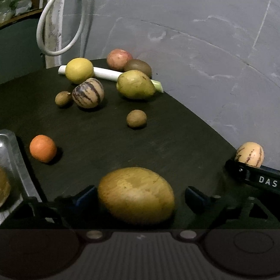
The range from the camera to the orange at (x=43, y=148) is 15.1 centimeters.
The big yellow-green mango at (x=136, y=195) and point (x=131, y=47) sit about 39.3 centimeters from each other.
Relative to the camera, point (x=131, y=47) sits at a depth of 38.0 centimeters.
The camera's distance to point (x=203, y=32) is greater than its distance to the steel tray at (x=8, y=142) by 6.9 centimeters.
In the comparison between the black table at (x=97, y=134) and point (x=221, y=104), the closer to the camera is the black table at (x=97, y=134).
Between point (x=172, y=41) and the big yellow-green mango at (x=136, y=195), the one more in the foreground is the big yellow-green mango at (x=136, y=195).
